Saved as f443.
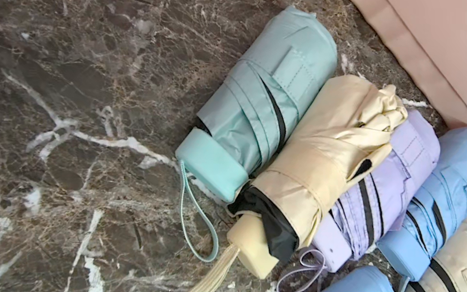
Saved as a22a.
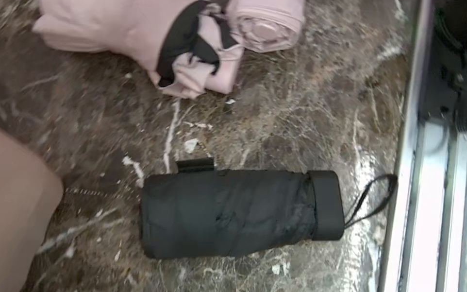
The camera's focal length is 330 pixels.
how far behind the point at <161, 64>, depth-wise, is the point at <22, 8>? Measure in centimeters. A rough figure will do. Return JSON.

{"value_cm": 7}

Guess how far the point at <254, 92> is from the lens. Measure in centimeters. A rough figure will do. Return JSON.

{"value_cm": 31}

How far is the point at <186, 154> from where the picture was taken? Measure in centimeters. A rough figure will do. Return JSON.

{"value_cm": 29}

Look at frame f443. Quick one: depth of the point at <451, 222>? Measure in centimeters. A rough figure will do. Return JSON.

{"value_cm": 30}

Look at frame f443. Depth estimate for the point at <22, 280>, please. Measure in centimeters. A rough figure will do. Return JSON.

{"value_cm": 21}

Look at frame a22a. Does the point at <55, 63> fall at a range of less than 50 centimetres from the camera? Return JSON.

{"value": true}

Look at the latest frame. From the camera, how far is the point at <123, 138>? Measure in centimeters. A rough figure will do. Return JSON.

{"value_cm": 30}

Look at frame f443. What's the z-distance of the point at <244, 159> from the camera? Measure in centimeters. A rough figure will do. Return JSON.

{"value_cm": 24}

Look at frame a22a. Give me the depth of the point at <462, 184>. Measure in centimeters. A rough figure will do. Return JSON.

{"value_cm": 28}

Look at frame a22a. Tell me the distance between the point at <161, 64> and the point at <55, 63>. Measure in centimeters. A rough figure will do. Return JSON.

{"value_cm": 12}

